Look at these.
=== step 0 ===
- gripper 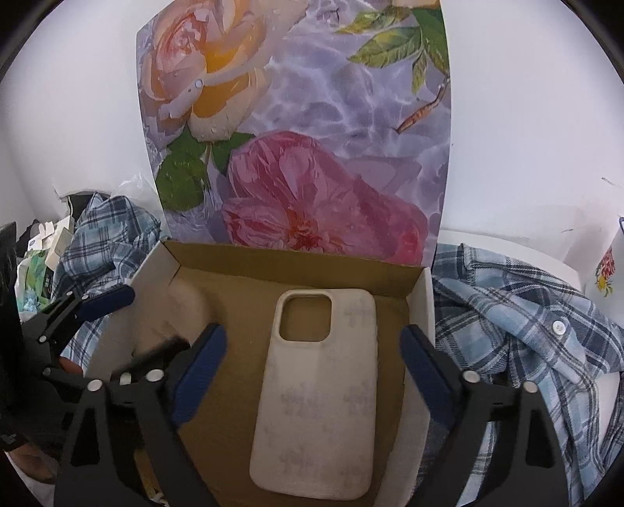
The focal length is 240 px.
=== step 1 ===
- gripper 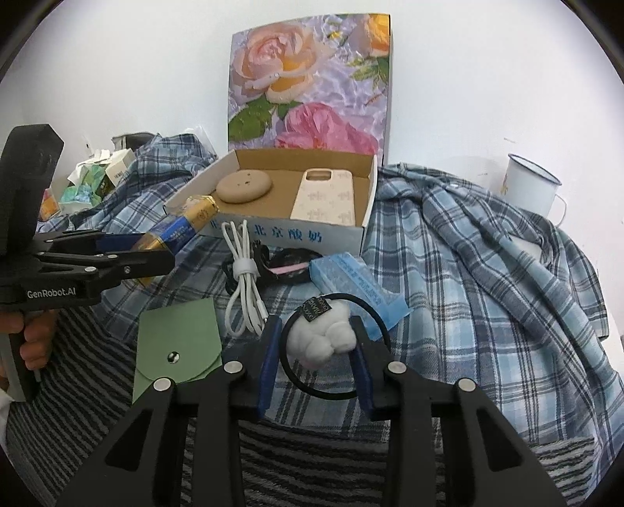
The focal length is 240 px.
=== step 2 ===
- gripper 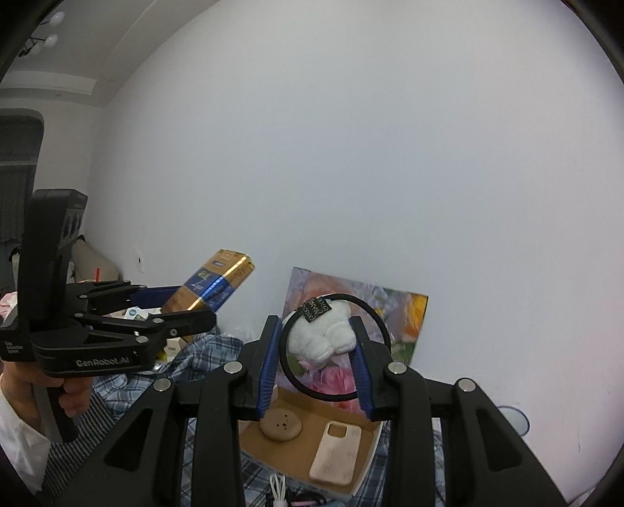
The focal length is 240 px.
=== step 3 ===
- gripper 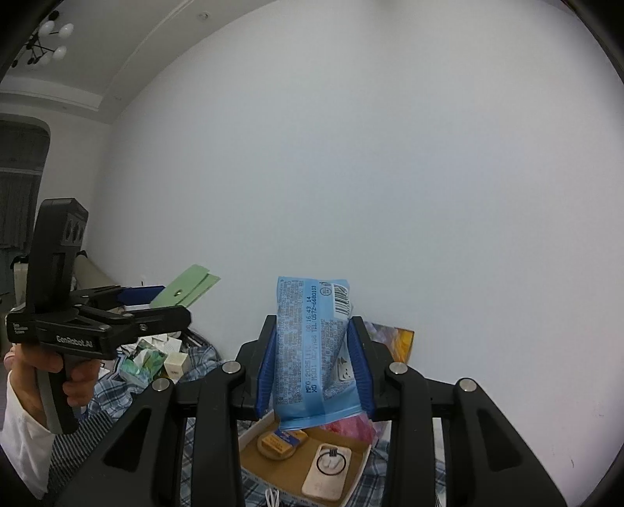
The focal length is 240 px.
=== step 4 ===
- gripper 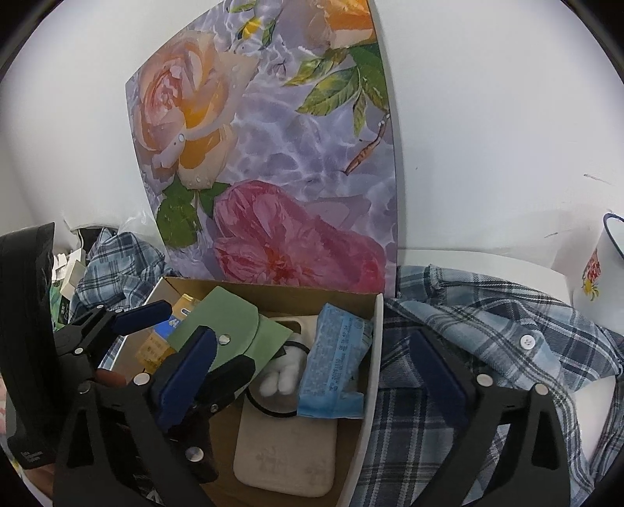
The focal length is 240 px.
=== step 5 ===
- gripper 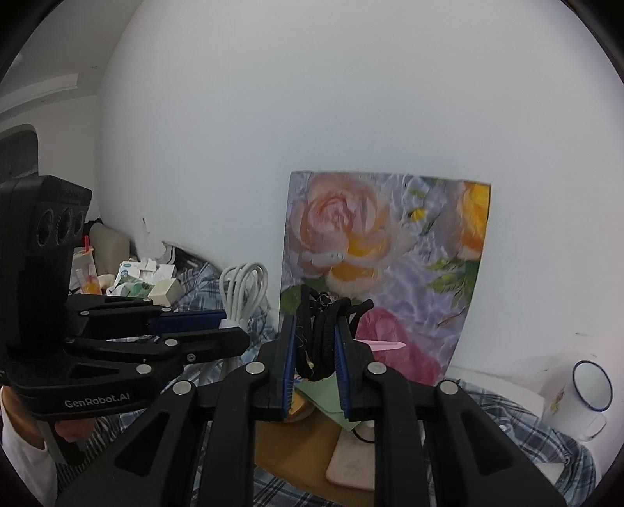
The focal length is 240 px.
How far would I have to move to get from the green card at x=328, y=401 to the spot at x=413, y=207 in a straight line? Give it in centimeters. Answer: around 25.1cm
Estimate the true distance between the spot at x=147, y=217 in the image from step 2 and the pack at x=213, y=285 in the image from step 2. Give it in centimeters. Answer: around 96.3cm
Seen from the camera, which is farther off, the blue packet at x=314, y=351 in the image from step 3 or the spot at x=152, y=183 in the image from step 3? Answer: the spot at x=152, y=183 in the image from step 3
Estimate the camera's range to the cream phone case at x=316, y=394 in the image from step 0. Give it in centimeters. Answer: around 13.5cm
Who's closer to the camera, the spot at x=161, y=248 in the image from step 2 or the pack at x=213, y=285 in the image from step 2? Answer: the pack at x=213, y=285 in the image from step 2
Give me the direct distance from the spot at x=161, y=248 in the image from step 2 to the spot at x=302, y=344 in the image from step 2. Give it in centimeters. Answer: around 92.3cm
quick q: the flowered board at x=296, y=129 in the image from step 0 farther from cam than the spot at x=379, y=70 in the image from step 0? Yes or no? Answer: yes
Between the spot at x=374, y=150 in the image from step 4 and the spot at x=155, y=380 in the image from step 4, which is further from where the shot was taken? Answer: the spot at x=374, y=150 in the image from step 4
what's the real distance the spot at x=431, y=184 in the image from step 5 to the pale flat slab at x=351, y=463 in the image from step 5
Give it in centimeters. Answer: around 33.4cm
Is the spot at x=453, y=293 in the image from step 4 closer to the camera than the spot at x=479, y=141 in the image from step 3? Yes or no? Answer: yes
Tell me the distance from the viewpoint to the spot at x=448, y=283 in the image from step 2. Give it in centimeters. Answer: around 40.3cm
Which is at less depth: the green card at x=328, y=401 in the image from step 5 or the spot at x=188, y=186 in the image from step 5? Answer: the green card at x=328, y=401 in the image from step 5
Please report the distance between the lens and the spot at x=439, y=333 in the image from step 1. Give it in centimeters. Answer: around 15.5cm
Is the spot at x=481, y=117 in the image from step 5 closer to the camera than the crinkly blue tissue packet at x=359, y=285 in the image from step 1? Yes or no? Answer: no
